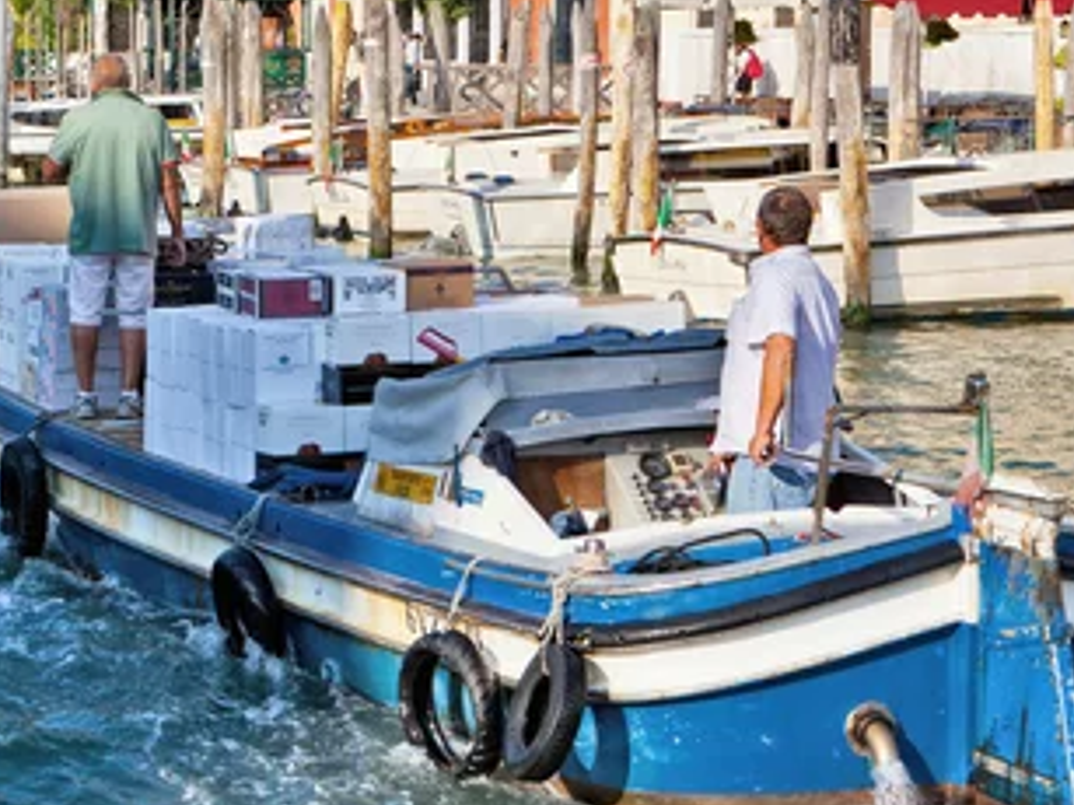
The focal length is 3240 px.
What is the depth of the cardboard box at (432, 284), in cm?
1084.4
